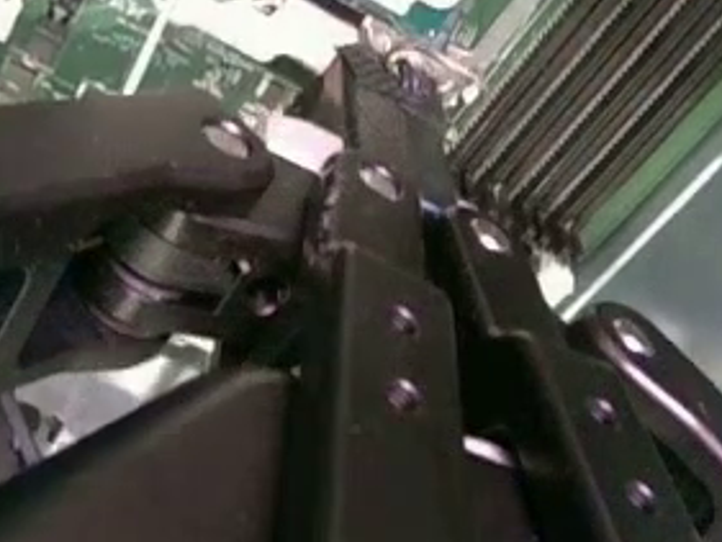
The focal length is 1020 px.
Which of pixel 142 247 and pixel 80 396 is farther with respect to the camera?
pixel 80 396

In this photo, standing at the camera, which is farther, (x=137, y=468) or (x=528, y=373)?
(x=528, y=373)

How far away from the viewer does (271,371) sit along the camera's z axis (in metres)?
0.09

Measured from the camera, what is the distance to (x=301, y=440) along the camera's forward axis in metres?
0.08

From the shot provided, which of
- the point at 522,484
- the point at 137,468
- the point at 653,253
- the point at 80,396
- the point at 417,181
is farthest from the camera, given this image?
the point at 80,396

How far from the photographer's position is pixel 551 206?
24.1 cm

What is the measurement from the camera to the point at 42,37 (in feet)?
0.64

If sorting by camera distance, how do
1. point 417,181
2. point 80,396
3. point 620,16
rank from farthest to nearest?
point 80,396 → point 620,16 → point 417,181

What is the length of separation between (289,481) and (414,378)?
0.02 m

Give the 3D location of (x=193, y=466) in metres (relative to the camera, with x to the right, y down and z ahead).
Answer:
(-0.012, 0.014, 0.075)

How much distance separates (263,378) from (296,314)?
0.49 inches

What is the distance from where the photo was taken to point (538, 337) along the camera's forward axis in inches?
4.12

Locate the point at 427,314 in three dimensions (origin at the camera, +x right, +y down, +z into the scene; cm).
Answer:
(0.6, 0.4, 9.7)

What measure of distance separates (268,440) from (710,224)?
0.17m

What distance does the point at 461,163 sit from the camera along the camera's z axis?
233mm

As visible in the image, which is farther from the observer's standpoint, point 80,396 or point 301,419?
point 80,396

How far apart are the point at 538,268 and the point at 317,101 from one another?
9.6 centimetres

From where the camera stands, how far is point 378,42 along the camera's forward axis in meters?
0.21

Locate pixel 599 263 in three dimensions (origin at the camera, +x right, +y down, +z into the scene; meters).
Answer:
(0.057, -0.002, 0.251)

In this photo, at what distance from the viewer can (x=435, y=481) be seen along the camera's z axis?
77 millimetres

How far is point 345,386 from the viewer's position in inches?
3.18

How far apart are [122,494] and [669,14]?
17.8cm

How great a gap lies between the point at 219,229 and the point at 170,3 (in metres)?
0.12
